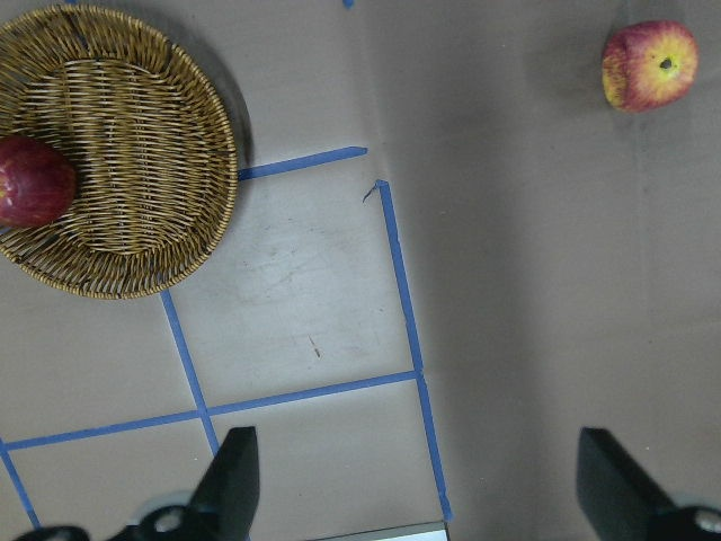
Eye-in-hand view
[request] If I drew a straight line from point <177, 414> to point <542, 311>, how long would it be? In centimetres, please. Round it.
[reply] 40cm
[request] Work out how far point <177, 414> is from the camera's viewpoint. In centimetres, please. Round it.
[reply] 57cm
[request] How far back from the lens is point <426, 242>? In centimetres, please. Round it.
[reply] 51cm
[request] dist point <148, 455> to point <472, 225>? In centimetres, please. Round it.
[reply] 43cm
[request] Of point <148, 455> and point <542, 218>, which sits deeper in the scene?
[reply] Point <148, 455>
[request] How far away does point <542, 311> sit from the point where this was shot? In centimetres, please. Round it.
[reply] 53cm
